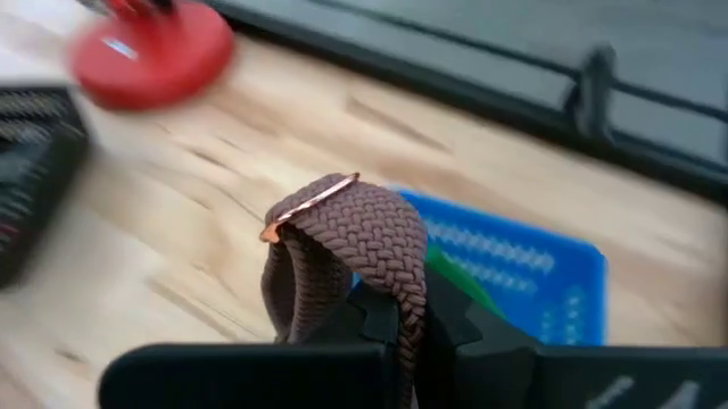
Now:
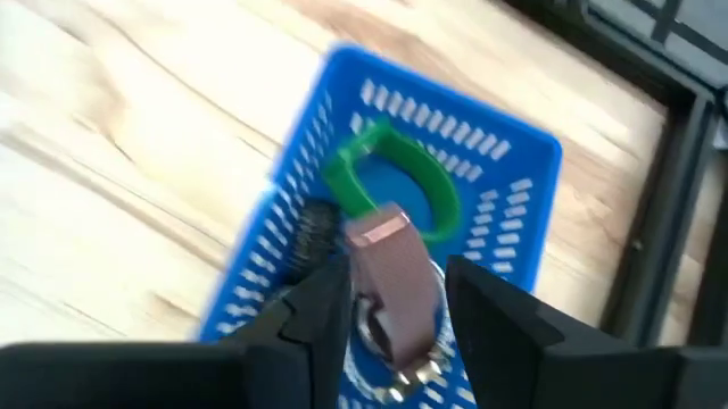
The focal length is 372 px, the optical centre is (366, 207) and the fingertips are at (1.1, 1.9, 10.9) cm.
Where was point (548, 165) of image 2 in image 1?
[593, 271]
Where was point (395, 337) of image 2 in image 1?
out of view
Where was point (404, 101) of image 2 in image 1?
[450, 229]
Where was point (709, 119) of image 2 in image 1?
out of view
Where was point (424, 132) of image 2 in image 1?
[474, 253]
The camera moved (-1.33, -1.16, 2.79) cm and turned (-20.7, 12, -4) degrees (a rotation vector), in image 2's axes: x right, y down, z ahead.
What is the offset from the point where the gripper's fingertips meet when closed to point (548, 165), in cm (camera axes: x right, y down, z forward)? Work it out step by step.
Same point in image 1: (593, 271)
Lens distortion: small
Corrected for the turn = (593, 271) rotated by (20.7, -12, 4) degrees = (496, 147)
Parallax in x = 496 - 548 = -52 px
Pixels from centre = 496 - 366 = 130 px
Depth = (focal length * move right - pixels from centre * move ahead) / parallax = (372 * (-1.33) - 130 * 2.79) / (-52) = (-494.76 - 362.7) / (-52) = -857.46 / (-52) = 16.5 cm
Right of the camera = (x - centre x) * depth / focal length = (548 - 366) * 16.5 / 372 = 8.1 cm
Down from the camera = (y - centre y) * depth / focal length = (165 - 207) * 16.5 / 372 = -1.9 cm
From the fingertips = (right, down, depth) - fingertips = (8.1, -1.9, 16.5) - (1.1, 1.9, 10.9) = (7.0, -3.8, 5.6) cm
Between the fingers? no
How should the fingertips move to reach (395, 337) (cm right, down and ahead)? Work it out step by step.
Same point in image 1: out of view, so can't triangulate
Depth ~ 13.9 cm
Right of the camera = (x - centre x) * depth / focal length = (395 - 366) * 13.9 / 372 = 1.1 cm
Down from the camera = (y - centre y) * depth / focal length = (337 - 207) * 13.9 / 372 = 4.9 cm
From the fingertips = (right, down, depth) - fingertips = (1.1, 4.9, 13.9) - (1.1, 1.9, 10.9) = (0.0, 3.0, 3.0) cm
Between the fingers? no
